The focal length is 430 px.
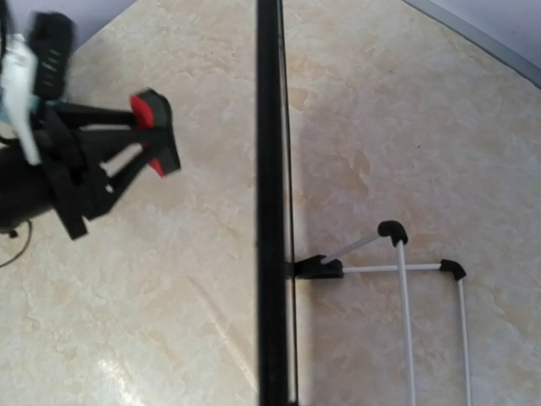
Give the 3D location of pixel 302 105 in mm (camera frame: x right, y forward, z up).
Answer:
(39, 466, 107)

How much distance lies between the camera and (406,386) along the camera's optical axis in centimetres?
33.8

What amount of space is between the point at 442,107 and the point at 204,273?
0.972 ft

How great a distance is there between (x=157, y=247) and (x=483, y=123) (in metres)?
0.360

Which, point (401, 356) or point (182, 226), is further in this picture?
point (182, 226)

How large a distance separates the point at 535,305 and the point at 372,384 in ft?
0.520

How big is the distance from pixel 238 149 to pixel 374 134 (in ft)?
0.475

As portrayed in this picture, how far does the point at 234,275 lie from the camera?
1.352 feet

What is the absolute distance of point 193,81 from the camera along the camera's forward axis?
0.518 meters

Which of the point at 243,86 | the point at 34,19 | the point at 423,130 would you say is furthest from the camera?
the point at 243,86

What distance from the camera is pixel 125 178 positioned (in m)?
0.317

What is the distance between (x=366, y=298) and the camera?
1.228ft

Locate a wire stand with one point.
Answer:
(406, 270)

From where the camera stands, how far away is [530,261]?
34.9 centimetres

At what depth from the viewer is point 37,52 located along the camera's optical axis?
23.4 centimetres

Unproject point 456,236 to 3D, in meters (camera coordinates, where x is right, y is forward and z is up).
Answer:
(0.174, 0.374, -0.030)

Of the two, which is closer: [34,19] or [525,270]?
[34,19]

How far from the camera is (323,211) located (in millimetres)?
415
